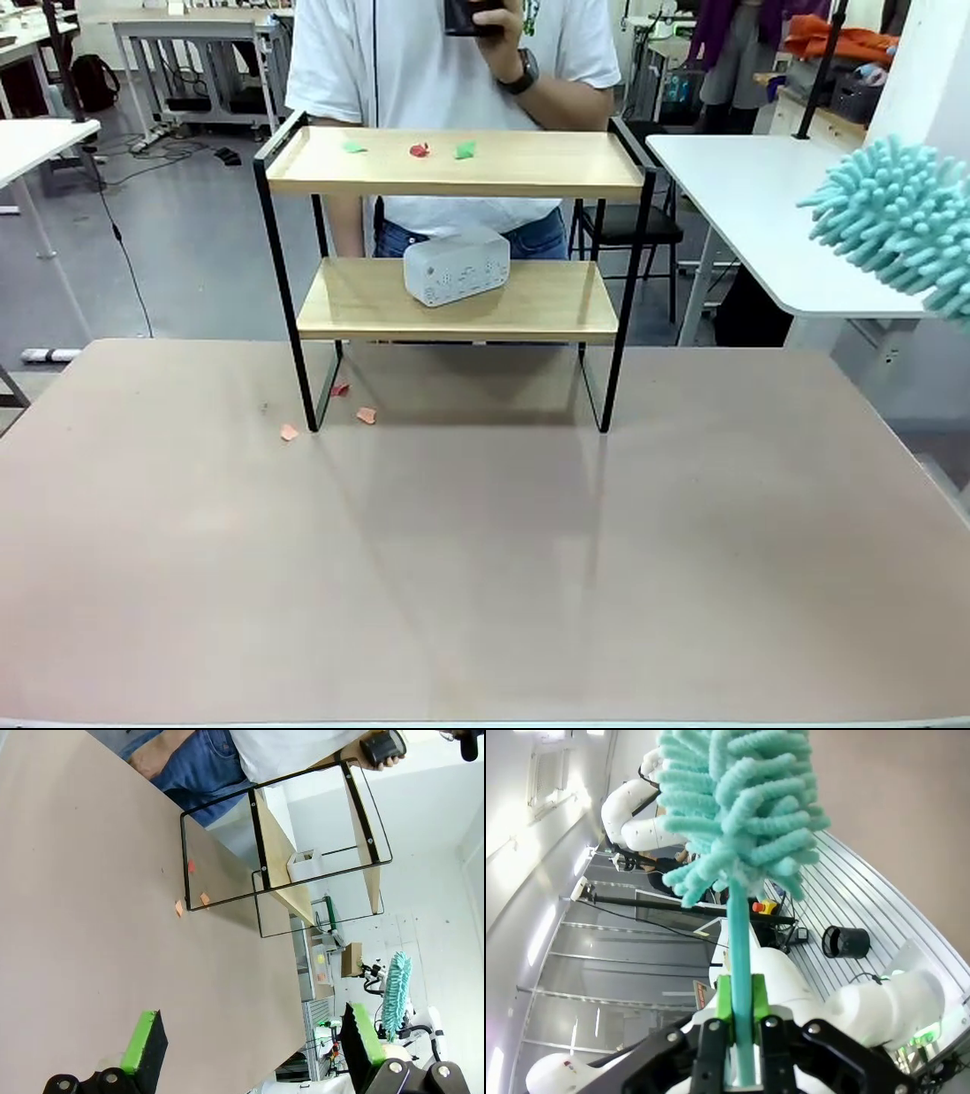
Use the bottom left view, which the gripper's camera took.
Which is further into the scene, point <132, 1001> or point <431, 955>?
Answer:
Point <431, 955>
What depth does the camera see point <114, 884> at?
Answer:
1.3ft
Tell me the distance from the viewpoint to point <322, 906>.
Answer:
8.7ft
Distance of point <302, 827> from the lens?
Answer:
8.0ft
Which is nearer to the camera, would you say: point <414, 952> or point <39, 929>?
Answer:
Point <39, 929>
